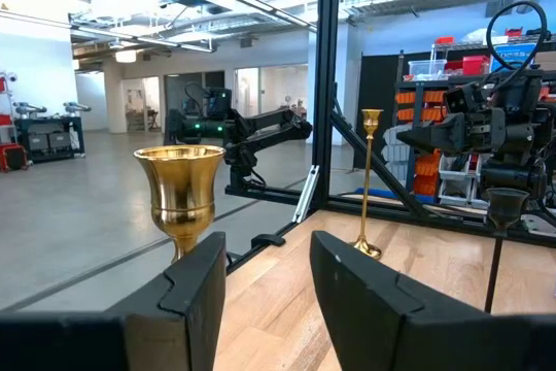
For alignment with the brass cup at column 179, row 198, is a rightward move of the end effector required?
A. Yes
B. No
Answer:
B. No
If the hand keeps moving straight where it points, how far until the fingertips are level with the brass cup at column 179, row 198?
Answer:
1.3 centimeters
